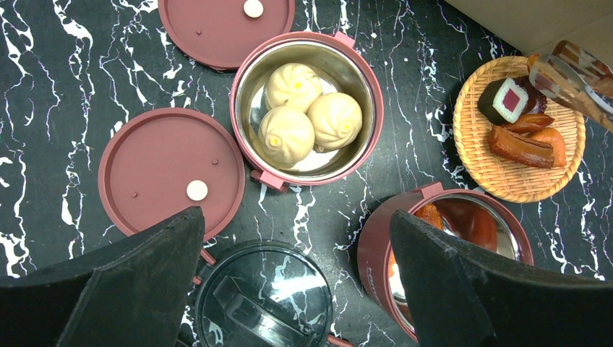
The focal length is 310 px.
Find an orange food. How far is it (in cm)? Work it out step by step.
Position in the image: (550, 136)
Edges: (541, 130), (566, 162)
Apparent size = √((566 - 541)² + (162 - 130)²) = 41 px
True size ≈ 4.9 cm
Distance from the camera = focal length · true size / apparent size = 310 · 4.9 / 41 = 37.0 cm
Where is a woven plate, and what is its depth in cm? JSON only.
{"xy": [520, 183], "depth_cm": 37.6}
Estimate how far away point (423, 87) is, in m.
0.380
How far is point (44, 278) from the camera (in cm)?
6.5
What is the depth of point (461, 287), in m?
0.084
